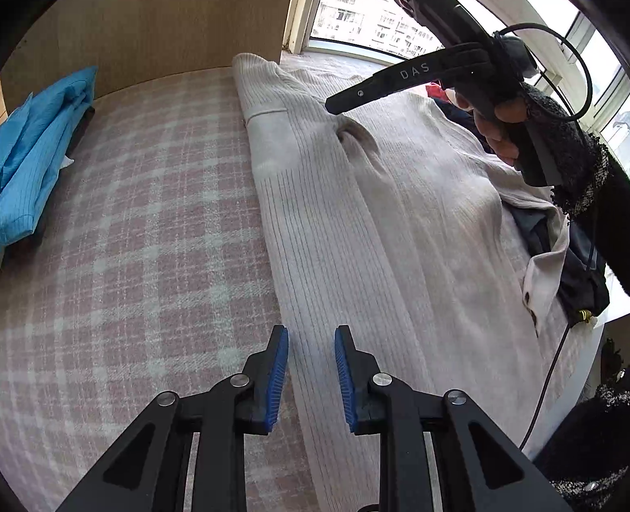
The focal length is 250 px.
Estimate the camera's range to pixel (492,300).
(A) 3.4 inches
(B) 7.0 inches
B
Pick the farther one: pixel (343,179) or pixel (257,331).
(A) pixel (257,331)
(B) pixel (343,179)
B
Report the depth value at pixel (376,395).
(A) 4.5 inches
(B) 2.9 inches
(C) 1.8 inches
B
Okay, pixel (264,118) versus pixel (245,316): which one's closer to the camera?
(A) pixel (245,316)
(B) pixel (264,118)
A
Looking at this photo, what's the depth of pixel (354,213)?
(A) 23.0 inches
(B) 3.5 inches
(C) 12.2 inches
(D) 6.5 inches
D
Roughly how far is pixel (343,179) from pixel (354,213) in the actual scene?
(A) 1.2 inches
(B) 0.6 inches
A
